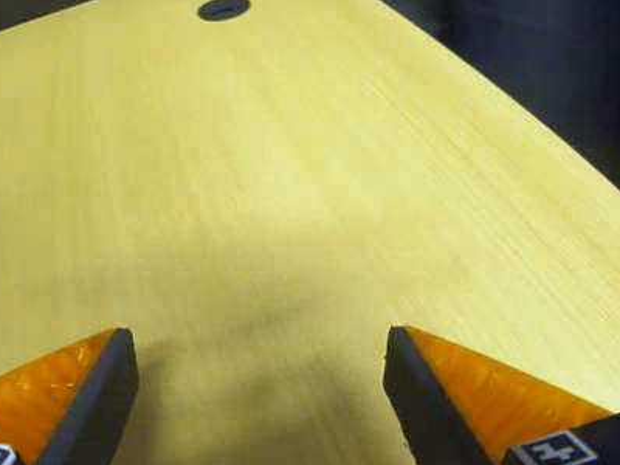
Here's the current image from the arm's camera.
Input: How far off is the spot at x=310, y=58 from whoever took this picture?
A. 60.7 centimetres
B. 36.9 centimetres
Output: B. 36.9 centimetres
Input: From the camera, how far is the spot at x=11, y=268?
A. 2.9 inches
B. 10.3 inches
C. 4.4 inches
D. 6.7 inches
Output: B. 10.3 inches
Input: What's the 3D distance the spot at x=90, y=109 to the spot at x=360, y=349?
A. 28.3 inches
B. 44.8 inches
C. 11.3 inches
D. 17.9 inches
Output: C. 11.3 inches
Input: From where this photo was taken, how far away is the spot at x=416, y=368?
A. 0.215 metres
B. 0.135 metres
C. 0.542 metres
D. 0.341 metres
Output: B. 0.135 metres
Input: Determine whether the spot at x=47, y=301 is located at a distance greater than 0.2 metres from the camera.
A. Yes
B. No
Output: A. Yes
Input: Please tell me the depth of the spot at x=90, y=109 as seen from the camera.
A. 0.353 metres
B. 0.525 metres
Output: A. 0.353 metres
